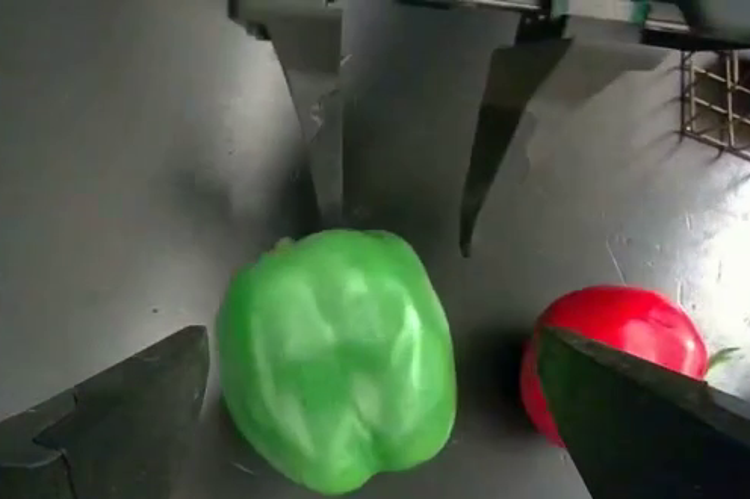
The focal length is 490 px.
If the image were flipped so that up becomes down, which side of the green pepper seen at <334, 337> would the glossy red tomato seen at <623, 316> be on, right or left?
Right
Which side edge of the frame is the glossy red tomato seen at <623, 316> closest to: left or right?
Right
